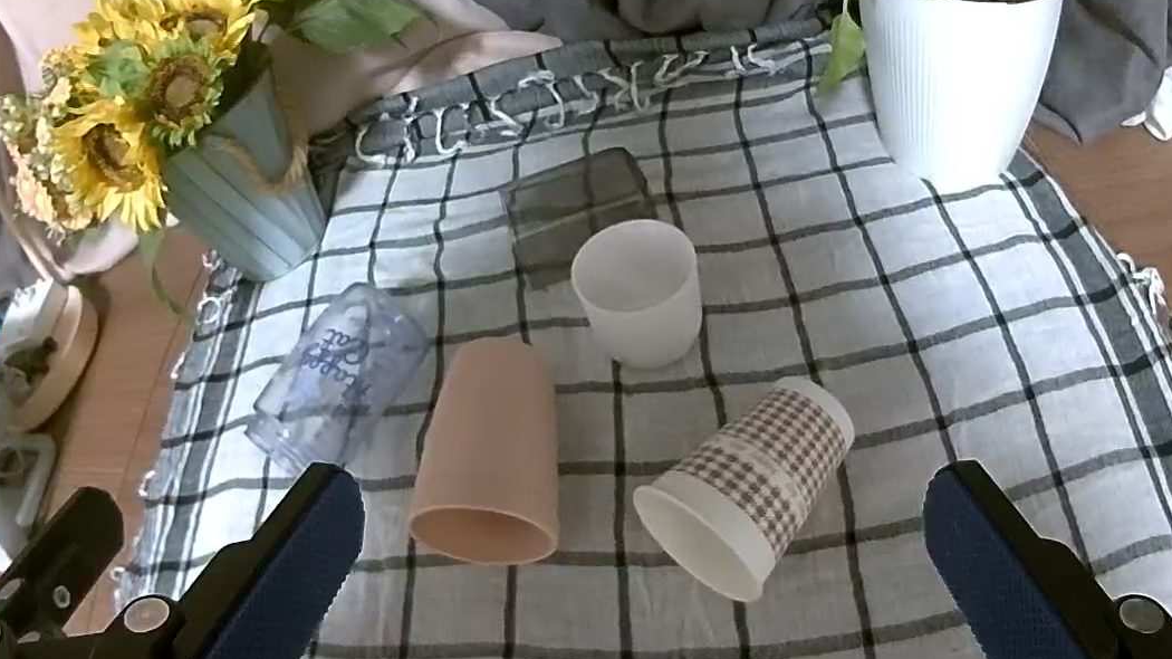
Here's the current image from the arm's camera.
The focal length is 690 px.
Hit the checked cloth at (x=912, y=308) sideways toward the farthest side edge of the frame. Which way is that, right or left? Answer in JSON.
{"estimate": "left"}
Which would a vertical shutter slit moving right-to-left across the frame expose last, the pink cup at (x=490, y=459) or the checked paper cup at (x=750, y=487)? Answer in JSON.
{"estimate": "the pink cup"}
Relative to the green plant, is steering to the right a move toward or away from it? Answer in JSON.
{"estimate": "toward"}
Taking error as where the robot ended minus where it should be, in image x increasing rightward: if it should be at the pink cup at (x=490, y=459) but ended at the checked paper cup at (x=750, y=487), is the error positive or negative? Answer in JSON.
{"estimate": "positive"}
